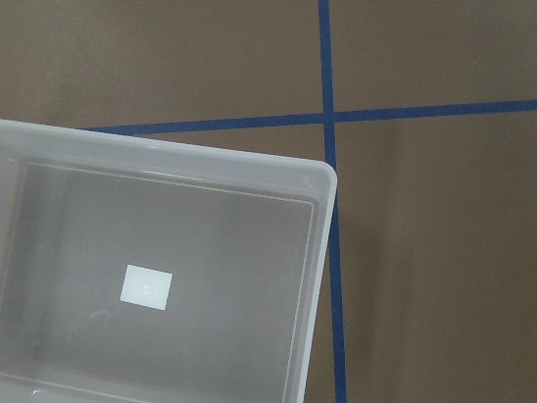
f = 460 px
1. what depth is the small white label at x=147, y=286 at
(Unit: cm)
44
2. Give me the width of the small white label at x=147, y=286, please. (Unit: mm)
46
